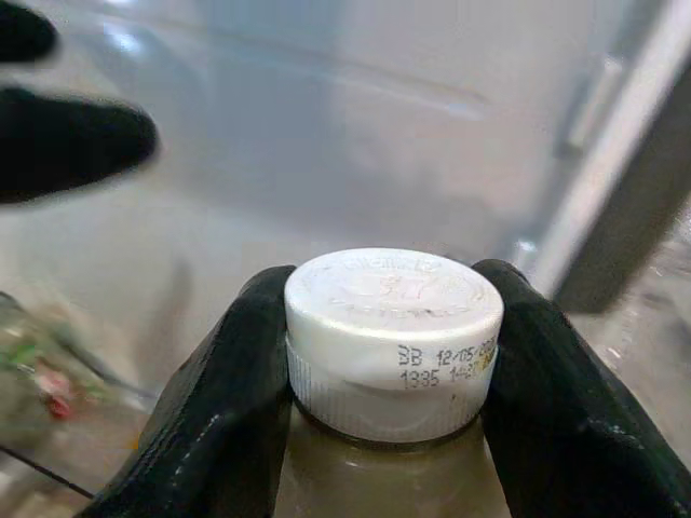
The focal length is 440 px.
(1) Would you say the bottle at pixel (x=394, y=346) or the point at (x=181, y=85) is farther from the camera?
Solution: The point at (x=181, y=85).
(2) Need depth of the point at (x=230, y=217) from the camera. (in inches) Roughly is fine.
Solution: 10 inches.
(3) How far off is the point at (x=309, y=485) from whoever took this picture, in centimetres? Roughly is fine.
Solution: 7 centimetres.
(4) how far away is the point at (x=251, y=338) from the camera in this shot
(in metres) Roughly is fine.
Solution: 0.07 metres.
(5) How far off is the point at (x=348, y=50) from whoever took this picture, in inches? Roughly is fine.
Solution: 7 inches.
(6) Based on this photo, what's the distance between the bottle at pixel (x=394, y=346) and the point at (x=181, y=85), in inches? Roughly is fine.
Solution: 8 inches.
